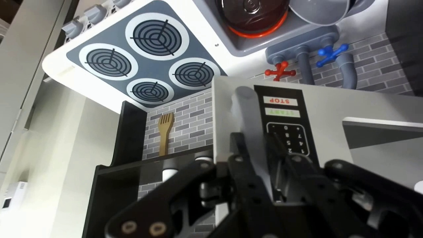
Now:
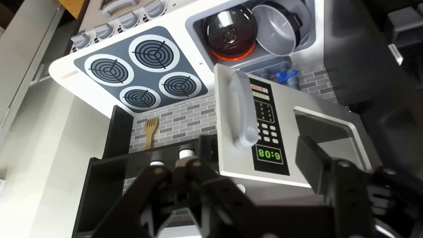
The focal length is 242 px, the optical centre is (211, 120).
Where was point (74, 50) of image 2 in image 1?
[67, 41]
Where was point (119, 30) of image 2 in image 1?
[112, 11]
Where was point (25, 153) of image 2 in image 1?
[44, 153]
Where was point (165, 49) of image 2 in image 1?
[170, 31]
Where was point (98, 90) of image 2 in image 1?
[102, 86]
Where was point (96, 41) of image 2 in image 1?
[88, 27]
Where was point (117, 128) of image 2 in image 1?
[127, 127]
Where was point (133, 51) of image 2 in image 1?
[131, 37]
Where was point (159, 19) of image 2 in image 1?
out of view
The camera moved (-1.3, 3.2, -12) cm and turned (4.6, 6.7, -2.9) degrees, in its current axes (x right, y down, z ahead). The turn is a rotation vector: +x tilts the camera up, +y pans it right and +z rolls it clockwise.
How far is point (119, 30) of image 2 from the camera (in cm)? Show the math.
Same point in image 1: (112, 11)
Lens distortion: small
With the camera's turn undone = (112, 11) rotated by (-4.6, -6.7, 2.9) degrees = (87, 23)
Disparity in x = 87 - 119 = -32 px
Pixels from centre = 87 - 211 = -124 px
Depth = (focal length * move right - pixels from centre * move ahead) / disparity = (242 * (-1.3) - (-124) * (-12)) / (-32) = (-314.6 - 1488) / (-32) = -1802.6 / (-32) = 56.3 cm
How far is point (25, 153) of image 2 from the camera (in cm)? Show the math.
Same point in image 1: (44, 153)
Lens distortion: small
With the camera's turn undone = (44, 153) rotated by (-4.6, -6.7, 2.9) degrees = (-7, 167)
Disparity in x = -7 - 25 = -32 px
Pixels from centre = -7 - 211 = -218 px
Depth = (focal length * move right - pixels from centre * move ahead) / disparity = (242 * (-1.3) - (-218) * (-12)) / (-32) = (-314.6 - 2616) / (-32) = -2930.6 / (-32) = 91.6 cm
